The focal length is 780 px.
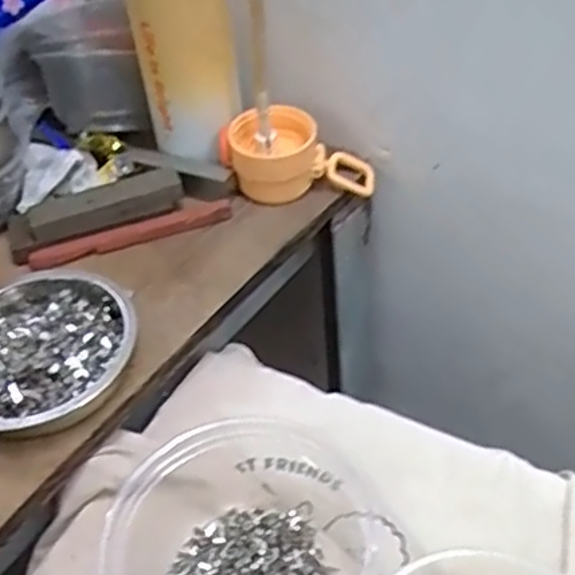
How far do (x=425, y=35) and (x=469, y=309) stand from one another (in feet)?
0.860

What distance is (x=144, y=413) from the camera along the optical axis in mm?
519

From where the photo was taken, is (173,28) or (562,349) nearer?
(173,28)

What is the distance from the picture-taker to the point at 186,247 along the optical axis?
583 millimetres

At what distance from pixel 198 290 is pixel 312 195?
4.58 inches

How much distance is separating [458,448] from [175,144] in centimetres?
31.8

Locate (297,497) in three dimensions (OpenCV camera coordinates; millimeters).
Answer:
(6, 123, 462)

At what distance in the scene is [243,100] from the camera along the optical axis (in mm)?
605

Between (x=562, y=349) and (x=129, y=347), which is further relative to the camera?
(x=562, y=349)

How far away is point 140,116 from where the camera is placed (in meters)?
0.642

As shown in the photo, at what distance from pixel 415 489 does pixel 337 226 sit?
0.233 metres

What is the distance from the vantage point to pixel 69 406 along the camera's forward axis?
18.09 inches

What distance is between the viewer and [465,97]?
545 mm

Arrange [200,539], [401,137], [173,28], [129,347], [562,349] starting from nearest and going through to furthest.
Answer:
1. [200,539]
2. [129,347]
3. [173,28]
4. [401,137]
5. [562,349]

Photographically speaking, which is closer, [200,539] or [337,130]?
[200,539]

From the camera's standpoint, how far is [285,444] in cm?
48.7

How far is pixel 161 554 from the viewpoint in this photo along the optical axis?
435 mm

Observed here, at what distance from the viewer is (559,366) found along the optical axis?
671 millimetres

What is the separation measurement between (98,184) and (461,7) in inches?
11.59

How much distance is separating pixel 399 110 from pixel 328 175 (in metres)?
0.072

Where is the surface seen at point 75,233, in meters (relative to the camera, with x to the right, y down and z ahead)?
(-0.156, -0.040, 0.581)

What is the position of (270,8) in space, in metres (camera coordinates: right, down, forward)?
(-0.011, -0.186, 0.521)

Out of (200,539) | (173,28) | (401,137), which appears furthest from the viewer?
(401,137)
